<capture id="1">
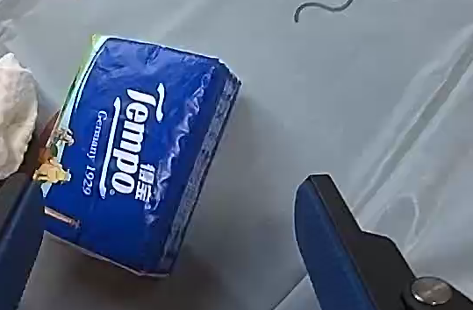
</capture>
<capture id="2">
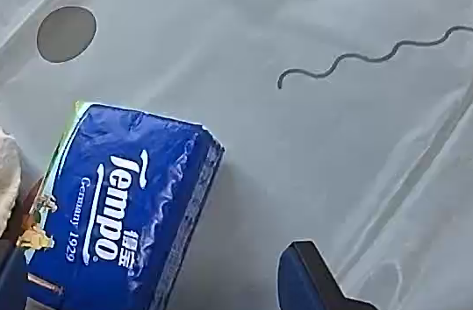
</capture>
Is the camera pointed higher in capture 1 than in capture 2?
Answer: no
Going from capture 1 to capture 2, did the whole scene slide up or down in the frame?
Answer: down
